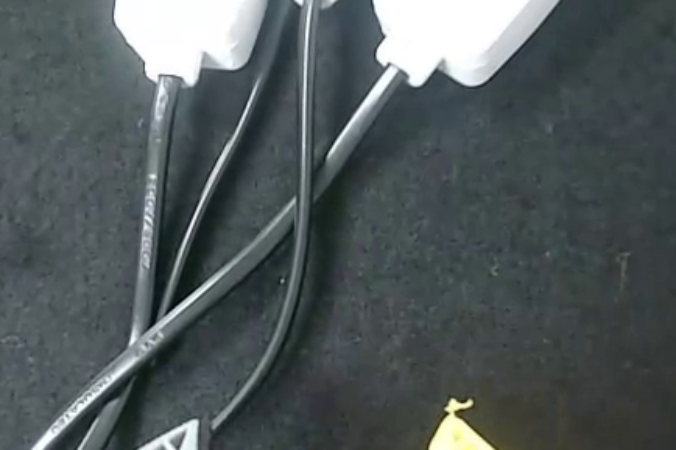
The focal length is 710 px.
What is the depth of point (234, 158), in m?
0.16
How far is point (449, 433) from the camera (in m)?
0.12
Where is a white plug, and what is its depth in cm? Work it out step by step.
Position in the image: (189, 17)
Endpoints: (116, 24), (260, 24)
Size in pixels = 260 - 116 = 144 px
True size: about 3.2 cm
Depth = focal length * true size / size in pixels = 710 * 3.2 / 144 = 15.8 cm
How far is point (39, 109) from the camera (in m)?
0.17
